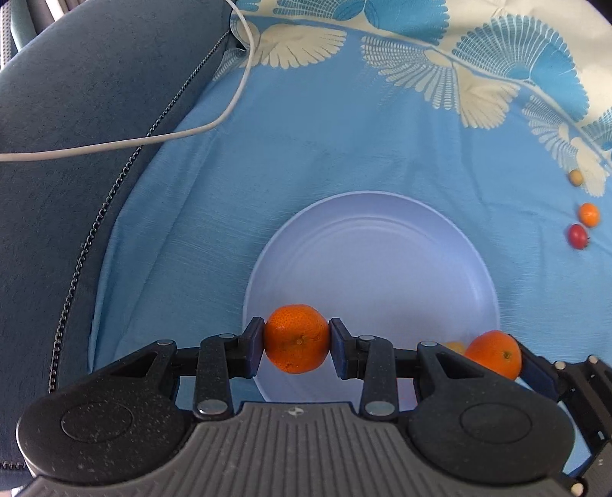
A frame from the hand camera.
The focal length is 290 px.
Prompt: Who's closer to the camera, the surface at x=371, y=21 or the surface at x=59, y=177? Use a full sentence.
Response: Between the surface at x=371, y=21 and the surface at x=59, y=177, the one that comes first in depth is the surface at x=59, y=177.

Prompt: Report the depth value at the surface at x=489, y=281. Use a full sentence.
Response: In this image, the depth of the surface at x=489, y=281 is roughly 0.191m.

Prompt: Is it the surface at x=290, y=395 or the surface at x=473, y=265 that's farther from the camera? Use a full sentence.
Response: Depth comparison of the surface at x=290, y=395 and the surface at x=473, y=265: the farther is the surface at x=473, y=265.

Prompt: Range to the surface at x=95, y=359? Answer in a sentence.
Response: The camera's distance to the surface at x=95, y=359 comes out to 0.178m.

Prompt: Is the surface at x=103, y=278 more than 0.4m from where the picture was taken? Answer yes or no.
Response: no

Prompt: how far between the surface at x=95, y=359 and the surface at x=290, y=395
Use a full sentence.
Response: The vector from the surface at x=95, y=359 to the surface at x=290, y=395 has a length of 0.160m.

